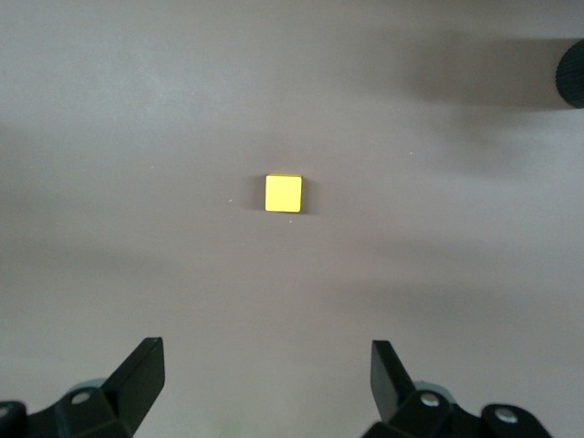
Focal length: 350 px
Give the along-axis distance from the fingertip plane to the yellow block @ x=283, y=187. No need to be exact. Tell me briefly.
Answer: 35 cm or so.
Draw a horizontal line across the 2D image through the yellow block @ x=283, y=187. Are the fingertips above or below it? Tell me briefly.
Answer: In the 2D image, the fingertips are below the yellow block @ x=283, y=187.
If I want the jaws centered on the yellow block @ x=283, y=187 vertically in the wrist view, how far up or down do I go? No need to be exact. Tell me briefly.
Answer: Should be 7 cm up.
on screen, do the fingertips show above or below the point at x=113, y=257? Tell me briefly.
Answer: The fingertips appear below the point at x=113, y=257 in the frame.
